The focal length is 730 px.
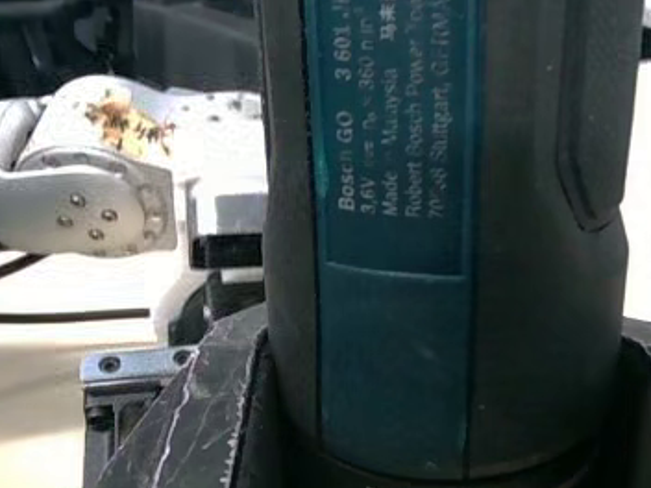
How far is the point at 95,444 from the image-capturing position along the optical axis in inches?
7.47

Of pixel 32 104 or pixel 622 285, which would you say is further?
pixel 32 104

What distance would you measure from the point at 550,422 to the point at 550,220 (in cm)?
2.0

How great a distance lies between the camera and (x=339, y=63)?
0.198ft

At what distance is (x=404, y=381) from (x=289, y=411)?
15 mm

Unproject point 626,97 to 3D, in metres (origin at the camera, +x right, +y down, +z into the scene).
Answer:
(0.027, -0.013, 0.063)

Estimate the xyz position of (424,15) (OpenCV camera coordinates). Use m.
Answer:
(0.008, -0.018, 0.057)

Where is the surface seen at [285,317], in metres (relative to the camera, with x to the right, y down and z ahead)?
(-0.004, 0.007, 0.070)

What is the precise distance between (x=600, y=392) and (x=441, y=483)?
0.019m

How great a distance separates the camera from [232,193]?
0.583 ft

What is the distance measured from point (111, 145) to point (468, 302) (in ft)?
0.716

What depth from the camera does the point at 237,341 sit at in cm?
8.0

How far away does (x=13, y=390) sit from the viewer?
13.35 inches

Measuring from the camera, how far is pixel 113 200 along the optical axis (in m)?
0.262

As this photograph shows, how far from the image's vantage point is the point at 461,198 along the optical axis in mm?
60

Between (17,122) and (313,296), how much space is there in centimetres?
23.5

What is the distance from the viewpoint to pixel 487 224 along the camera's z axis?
6.0 centimetres

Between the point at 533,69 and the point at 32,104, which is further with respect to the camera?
the point at 32,104

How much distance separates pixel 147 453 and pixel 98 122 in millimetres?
215

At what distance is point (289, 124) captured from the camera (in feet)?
0.210

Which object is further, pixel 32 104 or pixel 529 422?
pixel 32 104
